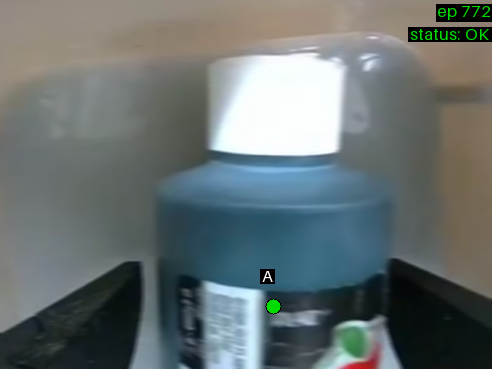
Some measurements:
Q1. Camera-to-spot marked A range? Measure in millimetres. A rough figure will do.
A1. Around 76 millimetres

